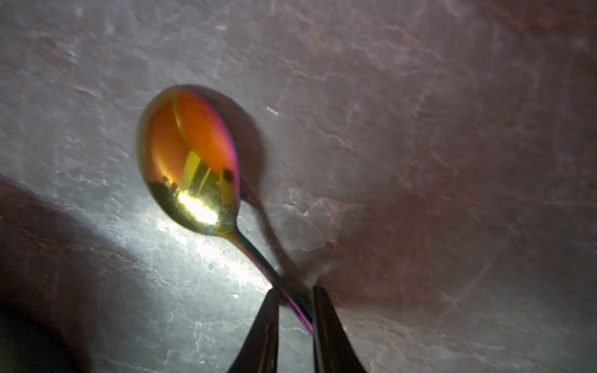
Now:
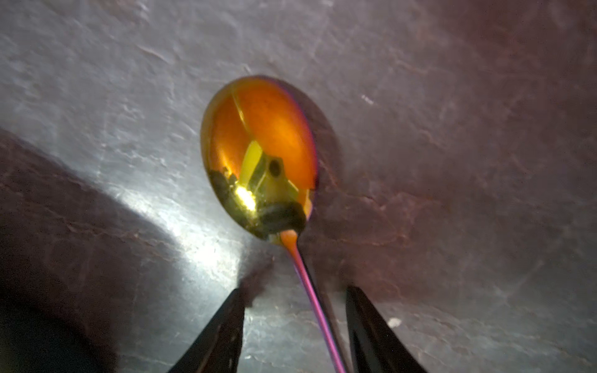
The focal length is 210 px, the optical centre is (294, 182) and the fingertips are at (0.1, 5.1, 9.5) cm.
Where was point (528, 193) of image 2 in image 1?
[458, 190]
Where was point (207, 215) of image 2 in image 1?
[147, 228]
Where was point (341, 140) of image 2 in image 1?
[254, 152]
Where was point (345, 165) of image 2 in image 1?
[262, 175]
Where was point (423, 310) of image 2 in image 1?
[367, 317]
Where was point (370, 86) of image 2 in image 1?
[273, 98]
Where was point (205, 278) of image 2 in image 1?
[154, 287]
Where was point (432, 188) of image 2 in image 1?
[353, 191]
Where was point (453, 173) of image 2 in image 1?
[372, 174]
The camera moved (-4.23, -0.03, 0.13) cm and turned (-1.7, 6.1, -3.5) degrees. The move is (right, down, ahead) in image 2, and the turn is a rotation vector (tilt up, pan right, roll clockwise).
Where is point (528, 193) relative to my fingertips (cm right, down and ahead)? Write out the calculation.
Same point in image 1: (458, 190)
Lens distortion: small
Corrected for the turn = (458, 190) rotated by (1.7, -6.1, 3.5) degrees = (424, 192)
Parallax in x = 424 - 528 = -104 px
Pixels from centre = 424 - 294 = 130 px
Depth = (focal length * move right - pixels from centre * move ahead) / parallax = (210 * (-4.23) - 130 * 0.13) / (-104) = (-888.3 - 16.9) / (-104) = -905.2 / (-104) = 8.7 cm
Right of the camera = (x - centre x) * depth / focal length = (528 - 294) * 8.7 / 210 = 9.7 cm
Down from the camera = (y - centre y) * depth / focal length = (193 - 182) * 8.7 / 210 = 0.5 cm
Offset = (right, down, depth) - fingertips = (9.7, 0.5, 8.7) - (0.1, 5.1, 9.5) = (9.6, -4.6, -0.8) cm
Would closing now pinch that exact spot? no
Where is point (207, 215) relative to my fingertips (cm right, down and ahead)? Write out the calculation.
Same point in image 1: (147, 228)
Lens distortion: small
Corrected for the turn = (147, 228) rotated by (1.7, -6.1, 3.5) degrees = (109, 215)
Parallax in x = 109 - 207 = -98 px
Pixels from centre = 109 - 294 = -185 px
Depth = (focal length * move right - pixels from centre * move ahead) / parallax = (210 * (-4.23) - (-185) * 0.13) / (-98) = (-888.3 - (-24.05)) / (-98) = -864.25 / (-98) = 8.8 cm
Right of the camera = (x - centre x) * depth / focal length = (207 - 294) * 8.8 / 210 = -3.6 cm
Down from the camera = (y - centre y) * depth / focal length = (215 - 182) * 8.8 / 210 = 1.4 cm
Offset = (right, down, depth) - fingertips = (-3.6, 1.4, 8.8) - (0.1, 5.1, 9.5) = (-3.7, -3.7, -0.7) cm
Would closing now pinch that exact spot? no
